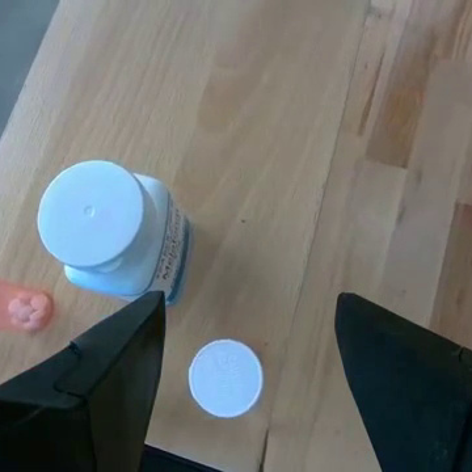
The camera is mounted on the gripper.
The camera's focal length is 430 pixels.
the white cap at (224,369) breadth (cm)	2.6
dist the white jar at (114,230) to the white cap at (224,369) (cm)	6.1
